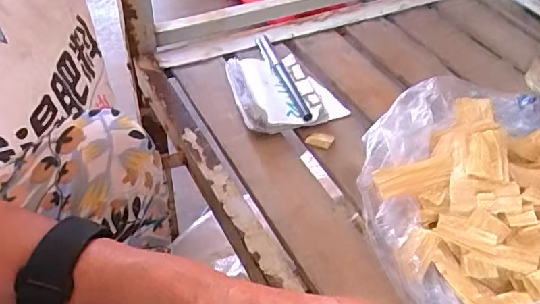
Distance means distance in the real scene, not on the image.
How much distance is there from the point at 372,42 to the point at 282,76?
0.136 meters

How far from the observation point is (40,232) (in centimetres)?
25.3

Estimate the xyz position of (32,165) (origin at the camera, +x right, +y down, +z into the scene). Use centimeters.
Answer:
(-15.3, 0.8, 31.2)

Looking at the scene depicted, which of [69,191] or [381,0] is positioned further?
[381,0]

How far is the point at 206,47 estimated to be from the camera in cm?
54.9

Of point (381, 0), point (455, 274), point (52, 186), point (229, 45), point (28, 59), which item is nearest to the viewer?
point (52, 186)

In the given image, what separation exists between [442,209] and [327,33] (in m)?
0.296

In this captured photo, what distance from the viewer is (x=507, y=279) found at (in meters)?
0.351

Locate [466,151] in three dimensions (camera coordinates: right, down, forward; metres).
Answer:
(0.159, 0.000, 0.392)

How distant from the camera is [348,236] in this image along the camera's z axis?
38.4 cm

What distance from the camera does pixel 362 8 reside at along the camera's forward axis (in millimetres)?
625

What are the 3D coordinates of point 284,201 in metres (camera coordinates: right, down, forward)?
(0.012, 0.041, 0.399)

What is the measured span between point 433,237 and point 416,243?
0.012 metres

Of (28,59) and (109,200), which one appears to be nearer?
(109,200)

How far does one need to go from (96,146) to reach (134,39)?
22.8cm

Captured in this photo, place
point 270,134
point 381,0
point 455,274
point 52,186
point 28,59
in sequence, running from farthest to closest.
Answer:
point 381,0 > point 270,134 > point 28,59 > point 455,274 > point 52,186

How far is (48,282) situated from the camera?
241 mm

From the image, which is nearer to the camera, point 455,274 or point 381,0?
point 455,274

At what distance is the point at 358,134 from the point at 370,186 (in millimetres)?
89

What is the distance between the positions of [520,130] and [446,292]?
8.10 inches

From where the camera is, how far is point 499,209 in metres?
0.355

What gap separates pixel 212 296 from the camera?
236 millimetres

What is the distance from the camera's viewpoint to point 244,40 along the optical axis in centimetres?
55.6
